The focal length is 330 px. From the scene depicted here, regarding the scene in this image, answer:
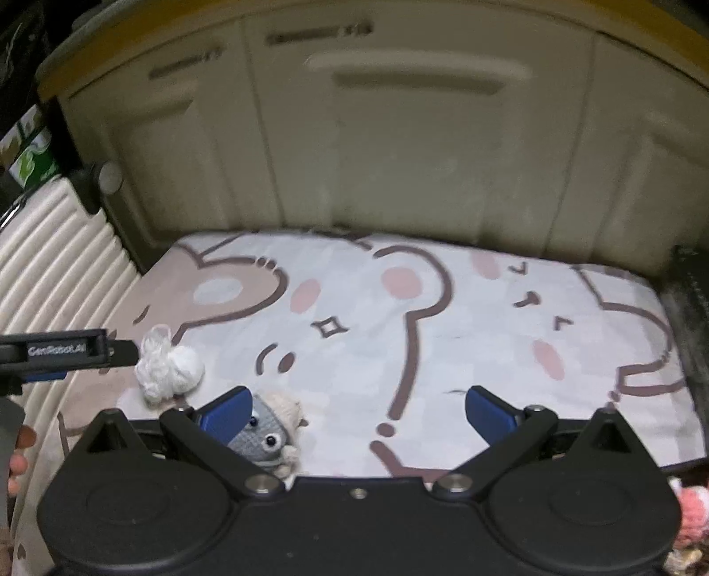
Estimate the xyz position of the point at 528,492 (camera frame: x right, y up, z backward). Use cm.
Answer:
(3.1, -3.5, -4.9)

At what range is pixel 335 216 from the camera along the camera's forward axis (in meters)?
0.408

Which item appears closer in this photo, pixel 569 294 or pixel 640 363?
pixel 640 363

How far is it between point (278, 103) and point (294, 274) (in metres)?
0.197

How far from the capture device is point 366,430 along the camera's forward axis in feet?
0.806

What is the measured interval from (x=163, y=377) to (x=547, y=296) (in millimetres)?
399

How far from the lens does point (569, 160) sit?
10.86 inches

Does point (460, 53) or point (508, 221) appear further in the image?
point (508, 221)

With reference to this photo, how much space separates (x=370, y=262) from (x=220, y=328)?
182mm

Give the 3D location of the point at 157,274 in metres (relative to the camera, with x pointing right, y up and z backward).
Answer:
(-0.292, 0.047, -0.405)

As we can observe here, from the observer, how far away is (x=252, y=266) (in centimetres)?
38.7

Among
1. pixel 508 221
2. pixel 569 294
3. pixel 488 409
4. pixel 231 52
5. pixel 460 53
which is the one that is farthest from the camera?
pixel 508 221

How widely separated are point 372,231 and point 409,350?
7.07 inches

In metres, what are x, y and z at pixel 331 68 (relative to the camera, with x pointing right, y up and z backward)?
(-0.030, 0.234, -0.262)

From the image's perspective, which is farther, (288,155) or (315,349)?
(288,155)

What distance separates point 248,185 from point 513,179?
0.322m

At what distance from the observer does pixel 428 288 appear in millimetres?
343

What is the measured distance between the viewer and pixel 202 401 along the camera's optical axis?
268 mm

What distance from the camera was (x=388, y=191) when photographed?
0.363 m

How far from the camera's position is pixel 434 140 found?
30.4 centimetres

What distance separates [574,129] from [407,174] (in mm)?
195

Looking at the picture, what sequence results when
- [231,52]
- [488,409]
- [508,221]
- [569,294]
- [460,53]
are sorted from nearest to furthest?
1. [488,409]
2. [460,53]
3. [231,52]
4. [569,294]
5. [508,221]

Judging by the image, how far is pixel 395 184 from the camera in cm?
35.6
